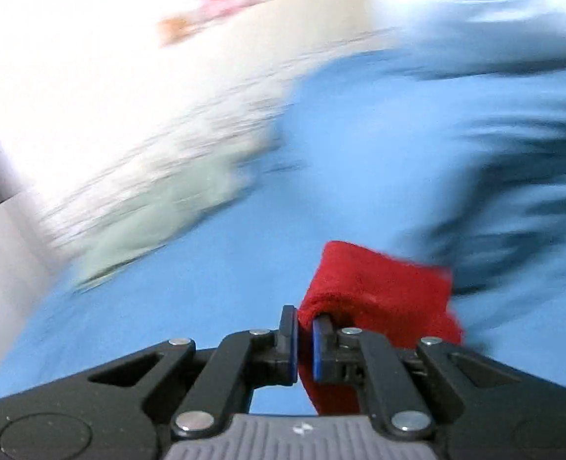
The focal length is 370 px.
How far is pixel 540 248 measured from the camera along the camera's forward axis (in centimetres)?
29.3

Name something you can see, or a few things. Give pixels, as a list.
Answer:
- red garment (374,288)

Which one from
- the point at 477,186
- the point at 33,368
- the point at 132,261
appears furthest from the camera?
the point at 132,261

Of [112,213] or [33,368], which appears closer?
[33,368]

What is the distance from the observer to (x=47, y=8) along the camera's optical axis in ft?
3.746

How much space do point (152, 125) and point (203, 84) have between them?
244mm

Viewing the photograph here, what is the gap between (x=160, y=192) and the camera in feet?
4.376

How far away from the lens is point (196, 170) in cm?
131.8

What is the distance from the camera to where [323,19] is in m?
1.188

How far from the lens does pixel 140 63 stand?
124.8 centimetres

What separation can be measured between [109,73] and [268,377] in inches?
58.94

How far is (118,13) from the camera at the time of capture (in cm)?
119.1

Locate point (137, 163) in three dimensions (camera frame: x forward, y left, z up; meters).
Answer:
(1.320, 0.550, 0.253)

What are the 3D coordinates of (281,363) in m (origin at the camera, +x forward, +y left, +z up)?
(0.097, 0.001, -0.036)

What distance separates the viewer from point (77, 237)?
140.0 centimetres

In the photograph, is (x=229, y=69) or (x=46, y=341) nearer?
(x=46, y=341)

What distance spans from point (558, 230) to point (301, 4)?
1228 mm

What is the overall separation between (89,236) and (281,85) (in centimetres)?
96.4
